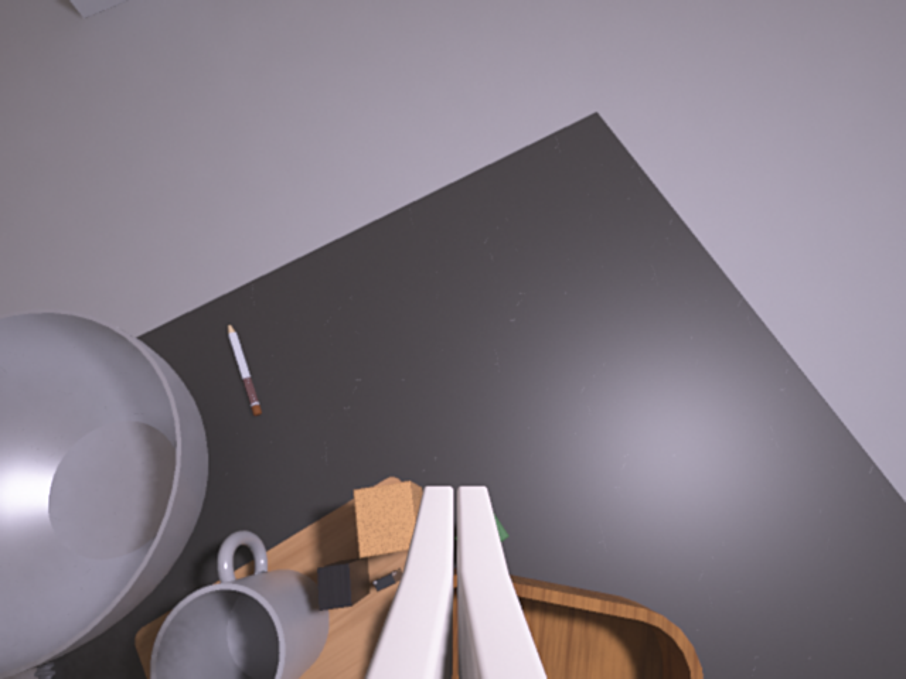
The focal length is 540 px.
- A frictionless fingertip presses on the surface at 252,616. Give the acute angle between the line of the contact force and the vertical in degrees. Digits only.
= 0
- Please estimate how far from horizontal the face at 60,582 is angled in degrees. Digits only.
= 44
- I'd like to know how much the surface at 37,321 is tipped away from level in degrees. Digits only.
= 87
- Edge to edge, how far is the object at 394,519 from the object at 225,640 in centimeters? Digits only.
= 5.9
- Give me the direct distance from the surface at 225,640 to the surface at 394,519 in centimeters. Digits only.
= 19.1
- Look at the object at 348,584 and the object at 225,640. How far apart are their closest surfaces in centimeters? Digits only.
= 1.4
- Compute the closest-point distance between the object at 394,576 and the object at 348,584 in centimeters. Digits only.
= 1.2
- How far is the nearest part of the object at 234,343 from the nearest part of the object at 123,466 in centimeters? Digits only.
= 5.0
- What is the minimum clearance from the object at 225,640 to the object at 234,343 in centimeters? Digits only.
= 11.1
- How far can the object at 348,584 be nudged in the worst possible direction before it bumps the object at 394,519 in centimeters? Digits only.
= 1.3
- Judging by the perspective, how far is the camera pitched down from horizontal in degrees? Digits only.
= 72
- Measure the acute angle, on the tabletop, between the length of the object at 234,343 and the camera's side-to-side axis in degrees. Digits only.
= 66
